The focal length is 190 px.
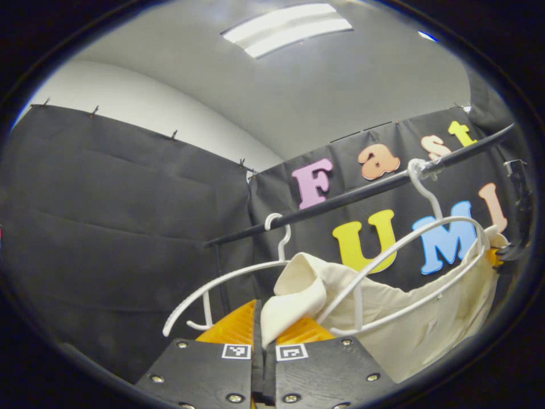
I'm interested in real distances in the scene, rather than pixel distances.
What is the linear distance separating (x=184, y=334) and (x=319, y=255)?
0.816 meters

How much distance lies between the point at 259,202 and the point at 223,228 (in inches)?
14.19

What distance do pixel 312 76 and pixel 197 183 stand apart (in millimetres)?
2031

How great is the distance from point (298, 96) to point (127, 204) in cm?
234.7

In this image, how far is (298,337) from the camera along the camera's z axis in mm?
74

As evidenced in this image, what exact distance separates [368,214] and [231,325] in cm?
92.0

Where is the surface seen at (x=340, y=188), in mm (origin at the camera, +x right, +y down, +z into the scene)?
(398, -103, 999)

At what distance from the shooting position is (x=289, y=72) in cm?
166.2

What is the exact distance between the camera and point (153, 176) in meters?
0.819

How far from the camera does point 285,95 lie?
2.003m

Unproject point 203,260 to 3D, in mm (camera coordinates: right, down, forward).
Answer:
(-340, 315, 815)

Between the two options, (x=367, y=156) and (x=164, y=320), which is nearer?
(x=164, y=320)

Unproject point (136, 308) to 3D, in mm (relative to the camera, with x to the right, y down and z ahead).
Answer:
(-536, 474, 451)

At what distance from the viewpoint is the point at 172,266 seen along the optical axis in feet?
2.230

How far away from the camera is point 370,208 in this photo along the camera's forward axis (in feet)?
2.793

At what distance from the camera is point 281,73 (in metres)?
1.689

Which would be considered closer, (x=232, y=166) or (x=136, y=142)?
(x=136, y=142)

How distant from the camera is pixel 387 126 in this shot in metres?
0.950

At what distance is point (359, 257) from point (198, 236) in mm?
810

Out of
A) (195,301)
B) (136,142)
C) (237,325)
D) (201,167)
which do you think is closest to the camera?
(237,325)

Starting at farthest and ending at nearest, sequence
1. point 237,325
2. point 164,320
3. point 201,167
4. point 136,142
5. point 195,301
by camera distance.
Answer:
point 201,167 > point 136,142 > point 195,301 > point 164,320 > point 237,325

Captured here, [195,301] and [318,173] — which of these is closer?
[195,301]

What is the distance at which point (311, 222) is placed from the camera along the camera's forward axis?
101.4cm
